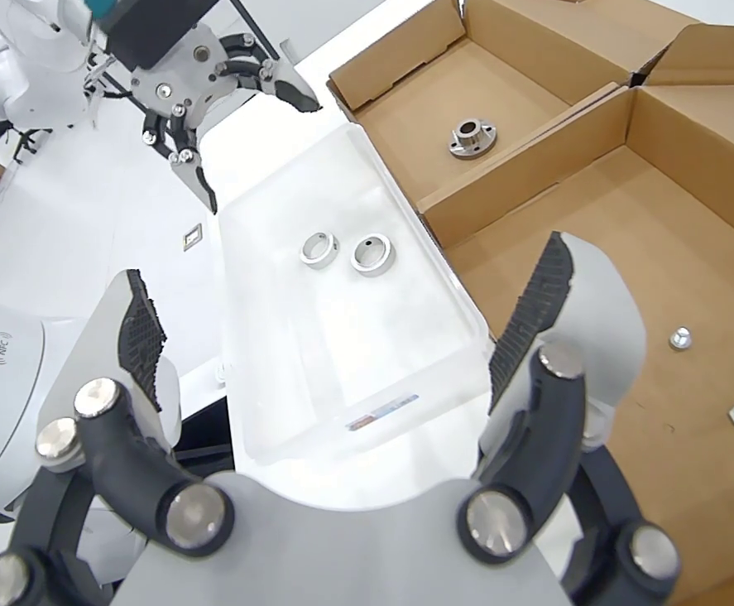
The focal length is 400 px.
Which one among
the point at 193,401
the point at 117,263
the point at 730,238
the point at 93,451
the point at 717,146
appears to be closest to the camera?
the point at 93,451

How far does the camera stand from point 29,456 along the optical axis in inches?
15.62

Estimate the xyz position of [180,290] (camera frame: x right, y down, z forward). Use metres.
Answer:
(-0.848, -0.050, 1.763)

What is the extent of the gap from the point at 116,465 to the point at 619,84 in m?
0.445

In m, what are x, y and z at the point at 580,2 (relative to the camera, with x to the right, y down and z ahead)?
(0.335, -0.464, 0.555)

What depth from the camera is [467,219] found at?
381mm

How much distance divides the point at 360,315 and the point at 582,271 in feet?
1.130

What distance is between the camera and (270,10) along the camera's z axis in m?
0.876

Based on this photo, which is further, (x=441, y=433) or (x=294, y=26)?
(x=294, y=26)

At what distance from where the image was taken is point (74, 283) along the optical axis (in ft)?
7.379

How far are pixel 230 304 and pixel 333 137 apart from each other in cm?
21.0

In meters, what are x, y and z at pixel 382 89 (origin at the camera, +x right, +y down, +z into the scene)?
(0.019, -0.318, 0.561)

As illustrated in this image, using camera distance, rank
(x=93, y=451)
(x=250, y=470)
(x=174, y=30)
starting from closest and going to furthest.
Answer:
(x=93, y=451) → (x=174, y=30) → (x=250, y=470)

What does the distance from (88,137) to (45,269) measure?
1654mm

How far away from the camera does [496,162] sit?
34.5 cm

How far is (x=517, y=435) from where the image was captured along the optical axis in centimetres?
7.1

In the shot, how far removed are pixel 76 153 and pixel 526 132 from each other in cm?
423.8

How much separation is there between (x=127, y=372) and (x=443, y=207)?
31.3cm

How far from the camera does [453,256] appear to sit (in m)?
0.401

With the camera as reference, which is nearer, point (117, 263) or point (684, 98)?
point (684, 98)

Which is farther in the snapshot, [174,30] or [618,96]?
[618,96]

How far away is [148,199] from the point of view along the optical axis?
7.547 ft

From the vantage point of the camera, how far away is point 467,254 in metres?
0.395
